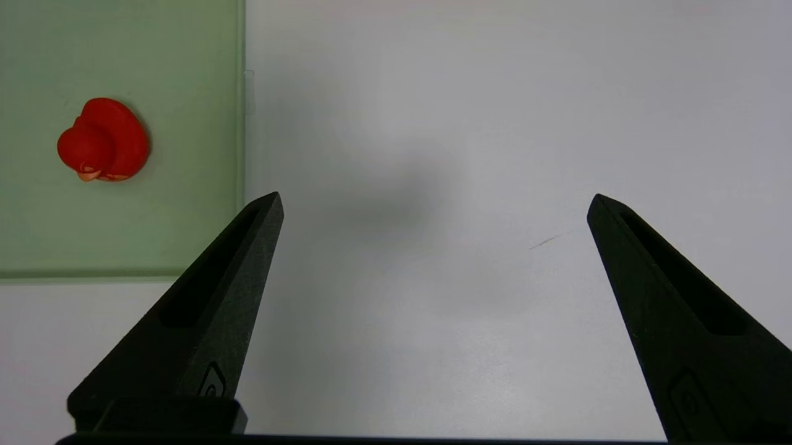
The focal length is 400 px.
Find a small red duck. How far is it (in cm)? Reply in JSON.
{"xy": [103, 146], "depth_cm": 23.4}
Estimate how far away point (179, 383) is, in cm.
6.0
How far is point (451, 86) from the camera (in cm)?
27.4
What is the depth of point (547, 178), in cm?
27.0
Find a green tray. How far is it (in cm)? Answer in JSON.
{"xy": [144, 53], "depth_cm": 27.0}
